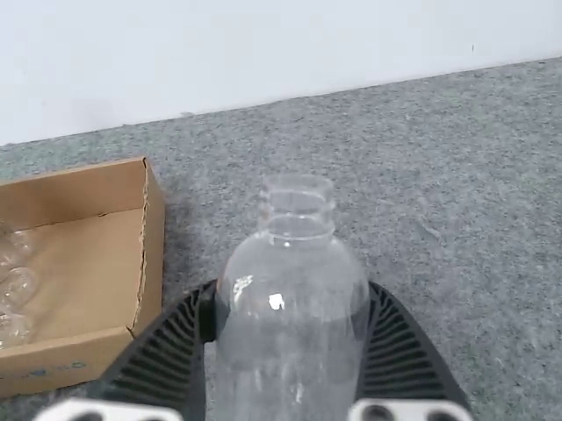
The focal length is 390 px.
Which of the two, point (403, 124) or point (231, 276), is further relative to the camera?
point (403, 124)

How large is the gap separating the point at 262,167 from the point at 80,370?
224 mm

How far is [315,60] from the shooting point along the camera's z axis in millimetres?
438

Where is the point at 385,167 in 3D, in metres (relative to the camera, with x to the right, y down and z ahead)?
(0.090, -0.042, 0.374)

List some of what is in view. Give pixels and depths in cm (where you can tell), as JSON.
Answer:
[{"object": "pale wall", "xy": [264, 45], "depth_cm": 41.8}, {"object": "clear bottle", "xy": [294, 264]}]

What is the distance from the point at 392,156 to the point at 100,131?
0.32m

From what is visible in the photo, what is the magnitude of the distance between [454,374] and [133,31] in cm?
40.5

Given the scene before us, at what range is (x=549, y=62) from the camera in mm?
477

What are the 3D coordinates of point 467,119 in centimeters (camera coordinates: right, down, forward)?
(18.6, -9.6, 41.4)

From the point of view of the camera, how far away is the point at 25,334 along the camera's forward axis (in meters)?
0.28

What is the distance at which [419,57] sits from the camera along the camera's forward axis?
0.46 meters

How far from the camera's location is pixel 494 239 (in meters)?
0.31

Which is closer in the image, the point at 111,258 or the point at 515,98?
the point at 111,258

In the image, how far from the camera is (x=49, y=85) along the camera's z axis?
1.379ft

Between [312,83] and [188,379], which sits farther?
[312,83]

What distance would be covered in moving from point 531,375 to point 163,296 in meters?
0.25

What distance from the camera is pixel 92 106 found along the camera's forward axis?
1.448 feet

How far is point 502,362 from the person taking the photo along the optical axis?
249mm
